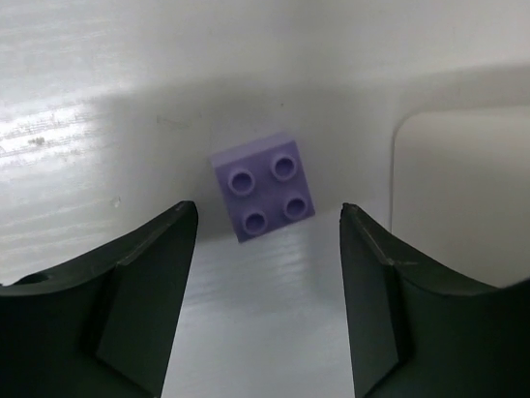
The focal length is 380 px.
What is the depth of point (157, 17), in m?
0.134
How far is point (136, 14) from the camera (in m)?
0.133
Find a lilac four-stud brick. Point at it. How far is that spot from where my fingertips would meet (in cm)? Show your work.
Where the fingertips would meet: pixel (261, 211), depth ≈ 14.9 cm
Lilac four-stud brick: pixel (263, 187), depth ≈ 13.6 cm
Forward = object depth − fingertip depth = 13.6 − 14.9 = -1.3 cm
Right of the fingertips ≈ 0.1 cm
Down from the fingertips ≈ -1.0 cm
Distance = √(forward² + right² + down²) = √((-1.3)² + 0.1² + (-1.0)²) = 1.6 cm
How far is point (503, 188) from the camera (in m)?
0.101
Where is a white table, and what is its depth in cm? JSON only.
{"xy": [83, 78], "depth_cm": 13.3}
